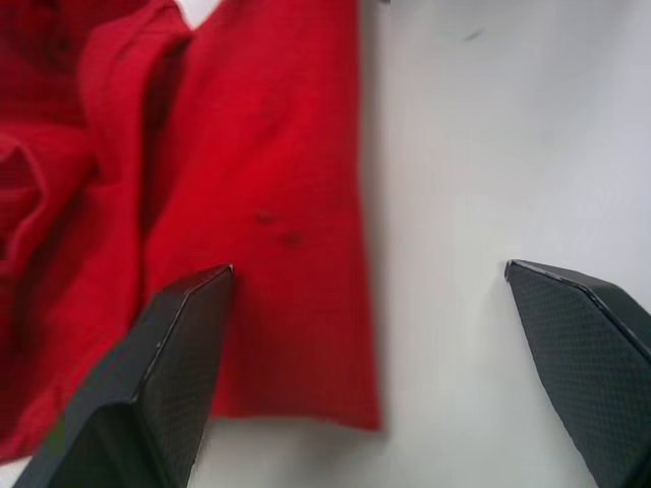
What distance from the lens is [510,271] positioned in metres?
0.095

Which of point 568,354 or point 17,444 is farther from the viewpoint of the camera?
point 17,444

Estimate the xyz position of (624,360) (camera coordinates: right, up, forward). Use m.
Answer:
(0.047, -0.018, 0.062)

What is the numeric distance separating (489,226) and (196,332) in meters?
0.075

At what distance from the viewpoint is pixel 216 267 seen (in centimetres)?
9.1

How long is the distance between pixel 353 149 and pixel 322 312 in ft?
0.147

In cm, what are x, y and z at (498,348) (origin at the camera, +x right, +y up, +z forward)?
(4.1, -2.5, 9.4)

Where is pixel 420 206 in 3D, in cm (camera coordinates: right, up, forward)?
(2.6, 1.0, 11.0)

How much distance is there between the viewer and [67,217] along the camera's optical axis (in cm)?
12.9

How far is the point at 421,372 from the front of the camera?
97 mm

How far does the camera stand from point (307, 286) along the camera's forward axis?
0.097 metres

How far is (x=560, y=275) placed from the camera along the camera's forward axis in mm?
79

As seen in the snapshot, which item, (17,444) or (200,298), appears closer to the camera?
(200,298)

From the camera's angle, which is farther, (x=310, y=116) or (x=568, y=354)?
(x=310, y=116)

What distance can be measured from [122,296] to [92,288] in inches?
0.59

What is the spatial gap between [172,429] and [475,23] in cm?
13.7

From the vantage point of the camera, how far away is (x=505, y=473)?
0.085m

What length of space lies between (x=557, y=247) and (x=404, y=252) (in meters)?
0.037

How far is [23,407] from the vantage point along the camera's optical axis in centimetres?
11.6

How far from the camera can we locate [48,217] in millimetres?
125
